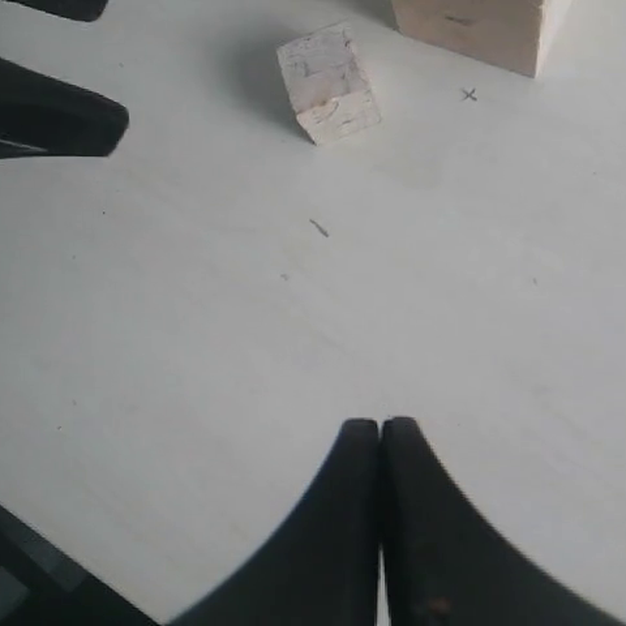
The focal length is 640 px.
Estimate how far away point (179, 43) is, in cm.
38.5
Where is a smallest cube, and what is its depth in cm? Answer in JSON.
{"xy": [326, 81], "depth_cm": 31.7}
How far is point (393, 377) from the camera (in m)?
0.327
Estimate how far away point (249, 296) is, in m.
0.350
